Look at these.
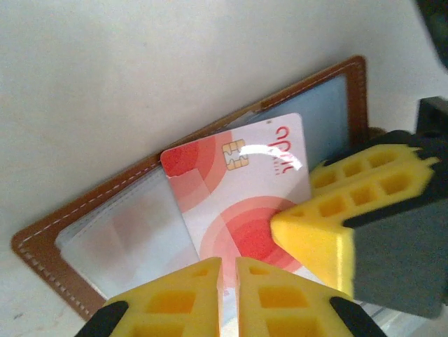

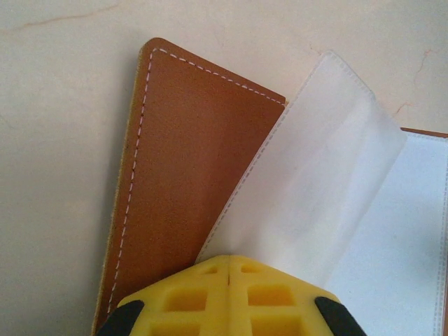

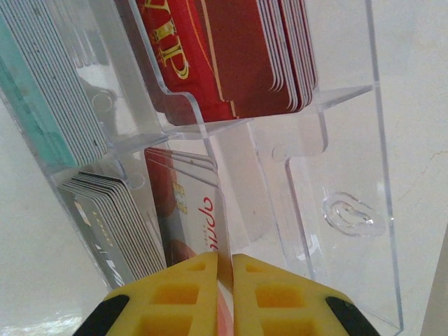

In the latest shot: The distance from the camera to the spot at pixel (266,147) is 7.2 inches.
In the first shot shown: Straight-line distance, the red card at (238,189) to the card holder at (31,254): 3.0 inches.
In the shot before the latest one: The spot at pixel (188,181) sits 3.2 inches from the camera.
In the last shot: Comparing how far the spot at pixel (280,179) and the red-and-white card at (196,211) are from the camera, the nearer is the red-and-white card at (196,211).
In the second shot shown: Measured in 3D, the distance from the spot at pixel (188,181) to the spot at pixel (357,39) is 4.9 inches.
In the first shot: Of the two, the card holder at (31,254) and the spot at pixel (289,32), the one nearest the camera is the card holder at (31,254).
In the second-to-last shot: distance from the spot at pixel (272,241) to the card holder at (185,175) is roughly 1.6 inches
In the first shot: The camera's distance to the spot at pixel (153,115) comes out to 3.9 inches.
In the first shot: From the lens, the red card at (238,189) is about 4.5 inches away.
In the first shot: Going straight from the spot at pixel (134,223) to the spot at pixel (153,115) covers 1.6 inches.
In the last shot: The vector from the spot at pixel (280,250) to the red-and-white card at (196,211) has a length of 5.1 inches.
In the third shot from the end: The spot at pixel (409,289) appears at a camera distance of 3.9 inches.
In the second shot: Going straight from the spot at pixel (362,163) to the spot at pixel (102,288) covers 4.3 inches.
